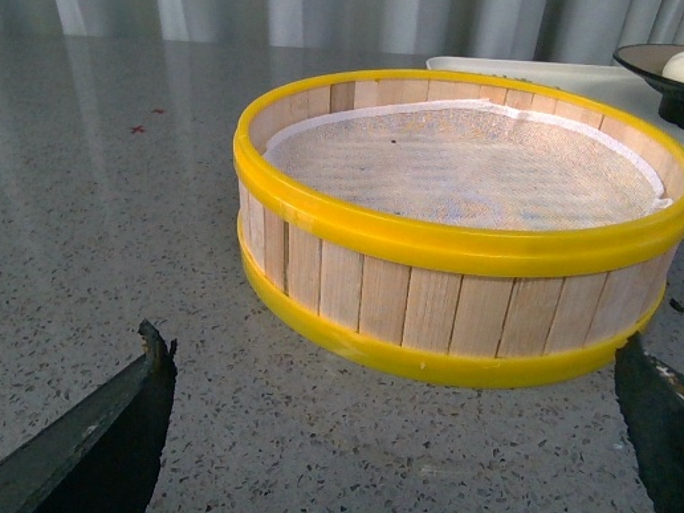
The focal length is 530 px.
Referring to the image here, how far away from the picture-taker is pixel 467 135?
1.155 feet

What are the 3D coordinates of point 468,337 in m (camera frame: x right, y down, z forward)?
(0.046, 0.030, 0.193)

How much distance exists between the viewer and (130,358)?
0.690 ft

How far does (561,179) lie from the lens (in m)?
0.307

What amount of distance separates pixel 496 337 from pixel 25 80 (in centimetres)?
55.4

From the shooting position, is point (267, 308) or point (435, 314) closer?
point (435, 314)

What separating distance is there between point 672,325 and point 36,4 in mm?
826

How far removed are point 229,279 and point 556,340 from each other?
150 millimetres

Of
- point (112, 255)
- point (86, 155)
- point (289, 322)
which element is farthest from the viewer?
point (86, 155)

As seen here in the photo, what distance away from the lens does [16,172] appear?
0.347 m

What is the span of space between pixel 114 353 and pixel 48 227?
11.9cm

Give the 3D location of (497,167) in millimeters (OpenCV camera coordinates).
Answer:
(94, -54, 319)

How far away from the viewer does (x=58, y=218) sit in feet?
0.988

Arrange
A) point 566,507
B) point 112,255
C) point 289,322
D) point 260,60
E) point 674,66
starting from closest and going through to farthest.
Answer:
point 566,507 → point 289,322 → point 112,255 → point 674,66 → point 260,60

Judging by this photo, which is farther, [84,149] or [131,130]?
[131,130]

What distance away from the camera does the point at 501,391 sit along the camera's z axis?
0.206m

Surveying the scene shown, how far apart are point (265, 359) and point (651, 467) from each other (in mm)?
151

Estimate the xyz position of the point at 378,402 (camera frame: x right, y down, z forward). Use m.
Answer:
(0.014, 0.055, 0.199)

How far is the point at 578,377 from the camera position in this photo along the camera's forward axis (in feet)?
0.699

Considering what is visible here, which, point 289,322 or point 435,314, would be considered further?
point 289,322

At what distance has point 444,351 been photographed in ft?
0.651

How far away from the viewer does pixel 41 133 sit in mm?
408
